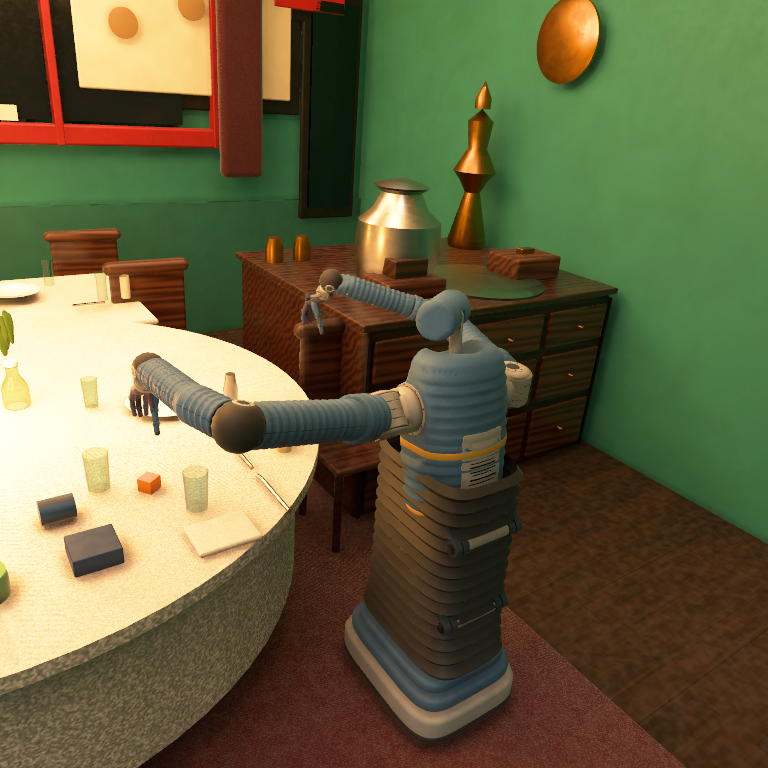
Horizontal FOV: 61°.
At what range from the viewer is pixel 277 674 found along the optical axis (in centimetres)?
231.1

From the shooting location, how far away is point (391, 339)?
286.9cm

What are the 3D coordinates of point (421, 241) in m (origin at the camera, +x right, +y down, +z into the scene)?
(0.180, -0.683, 3.134)

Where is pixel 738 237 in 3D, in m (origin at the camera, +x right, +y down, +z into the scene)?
(1.692, -0.699, 3.121)

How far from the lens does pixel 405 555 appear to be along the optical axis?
2.05 meters

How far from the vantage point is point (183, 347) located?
3062 millimetres

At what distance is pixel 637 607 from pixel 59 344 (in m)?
2.81

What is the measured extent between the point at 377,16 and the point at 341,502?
13.388 feet

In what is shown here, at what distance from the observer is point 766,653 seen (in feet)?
8.50

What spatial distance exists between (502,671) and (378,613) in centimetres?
45.4

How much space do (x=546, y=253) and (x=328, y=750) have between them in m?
2.75

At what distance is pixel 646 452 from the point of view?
3.76 m

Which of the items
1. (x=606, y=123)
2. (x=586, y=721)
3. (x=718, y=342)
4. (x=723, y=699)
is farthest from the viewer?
(x=606, y=123)

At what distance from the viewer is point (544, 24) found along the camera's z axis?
371.0cm

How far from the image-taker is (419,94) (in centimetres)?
485.8

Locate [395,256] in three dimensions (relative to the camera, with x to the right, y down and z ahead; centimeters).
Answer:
(5.5, -61.0, 313.1)

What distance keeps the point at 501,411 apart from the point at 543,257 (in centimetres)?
197.0

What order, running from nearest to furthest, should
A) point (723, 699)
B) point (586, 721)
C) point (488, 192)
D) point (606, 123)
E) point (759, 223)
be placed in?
point (586, 721), point (723, 699), point (759, 223), point (606, 123), point (488, 192)

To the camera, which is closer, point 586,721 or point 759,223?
point 586,721

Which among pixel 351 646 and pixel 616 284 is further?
pixel 616 284

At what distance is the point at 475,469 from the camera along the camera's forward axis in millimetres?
1875

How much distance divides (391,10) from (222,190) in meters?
1.87

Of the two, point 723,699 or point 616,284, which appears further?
point 616,284
